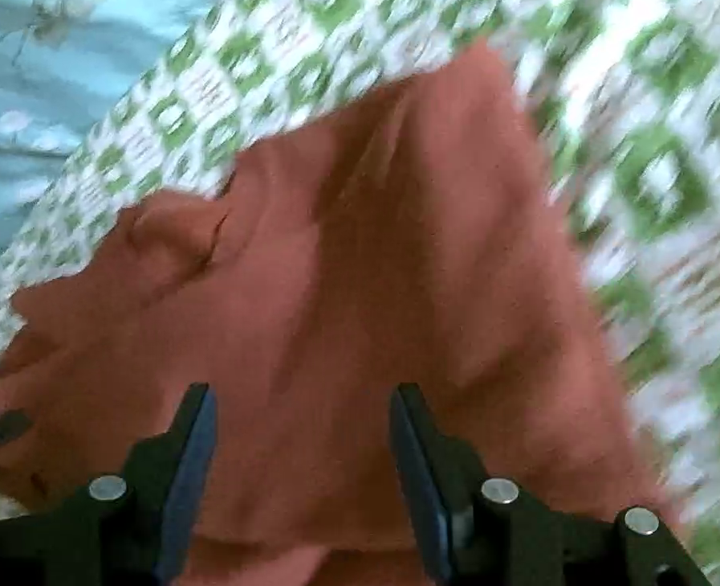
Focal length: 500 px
The 3D distance between the point at (482, 42) and the point at (434, 325) comes to 15 cm.
The 3D distance between the point at (237, 396) and the point at (206, 558) comes to 9 cm.
The 3D distance between the point at (456, 91) and the point at (669, 244) comes to 12 cm.
